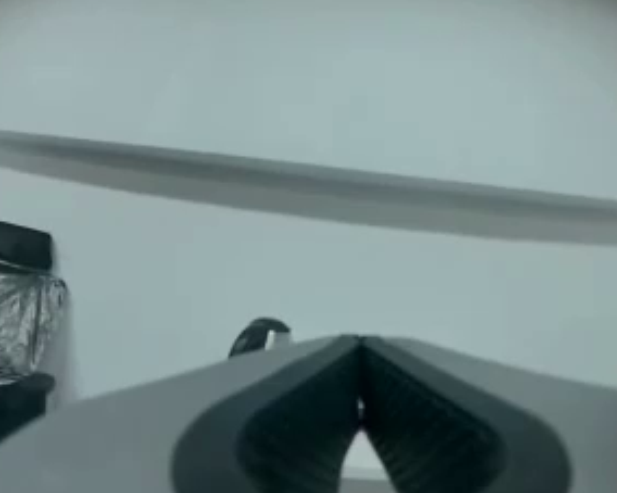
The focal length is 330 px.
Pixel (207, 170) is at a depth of 116.5 cm.
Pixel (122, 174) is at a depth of 121.9 cm.
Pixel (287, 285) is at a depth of 107.8 cm.
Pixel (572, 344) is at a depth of 90.4 cm.
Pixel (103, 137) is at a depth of 110.0 cm.
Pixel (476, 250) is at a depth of 99.3 cm.
